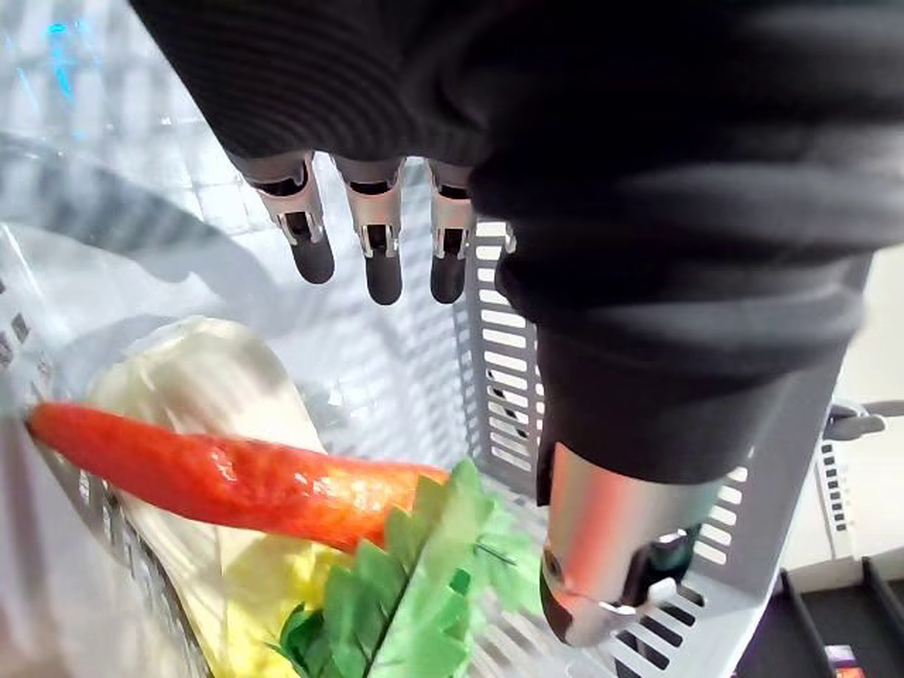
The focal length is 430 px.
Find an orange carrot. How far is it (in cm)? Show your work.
Pixel: (242, 473)
Endpoints: (222, 525), (237, 438)
Apparent size = √((237 − 222)² + (525 − 438)²) = 88 px
True size ≈ 2.9 cm
Distance from the camera = focal length × true size / apparent size = 430 × 2.9 / 88 = 14.2 cm
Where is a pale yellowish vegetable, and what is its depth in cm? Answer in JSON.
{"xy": [213, 389], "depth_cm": 18.0}
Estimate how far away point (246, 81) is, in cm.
6.9
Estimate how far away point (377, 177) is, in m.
0.125
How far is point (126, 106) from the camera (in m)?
0.182
